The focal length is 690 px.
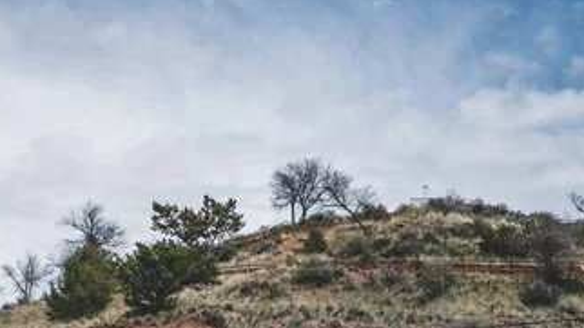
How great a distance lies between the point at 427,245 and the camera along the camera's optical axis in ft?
141

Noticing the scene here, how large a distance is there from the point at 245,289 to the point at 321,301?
535cm

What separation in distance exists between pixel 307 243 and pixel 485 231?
37.3 ft

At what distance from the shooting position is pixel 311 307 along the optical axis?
28819mm

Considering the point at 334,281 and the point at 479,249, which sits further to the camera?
the point at 479,249

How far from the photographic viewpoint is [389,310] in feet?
91.2

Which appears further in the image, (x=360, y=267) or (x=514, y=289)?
(x=360, y=267)

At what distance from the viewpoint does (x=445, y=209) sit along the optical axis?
181 feet

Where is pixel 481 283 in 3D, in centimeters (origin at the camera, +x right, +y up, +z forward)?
(843, -538, 3167)

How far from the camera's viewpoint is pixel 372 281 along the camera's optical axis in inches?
1321

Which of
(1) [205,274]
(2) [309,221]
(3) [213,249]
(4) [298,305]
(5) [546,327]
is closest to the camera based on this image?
(5) [546,327]

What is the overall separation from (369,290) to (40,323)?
18125 mm

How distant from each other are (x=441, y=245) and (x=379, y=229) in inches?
307

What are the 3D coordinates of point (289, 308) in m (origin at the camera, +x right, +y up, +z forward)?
(-0.15, -6.01, 28.57)

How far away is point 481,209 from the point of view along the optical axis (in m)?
56.0

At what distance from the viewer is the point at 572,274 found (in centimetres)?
3251

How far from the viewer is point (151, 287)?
102ft

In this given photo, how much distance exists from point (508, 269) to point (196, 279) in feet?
50.8

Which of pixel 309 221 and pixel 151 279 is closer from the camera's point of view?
pixel 151 279

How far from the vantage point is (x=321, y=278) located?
3483cm

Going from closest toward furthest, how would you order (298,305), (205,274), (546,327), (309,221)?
(546,327), (298,305), (205,274), (309,221)

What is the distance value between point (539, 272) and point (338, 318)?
37.5ft

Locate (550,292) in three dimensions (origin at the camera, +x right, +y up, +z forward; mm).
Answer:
(10377, -5211, 28792)
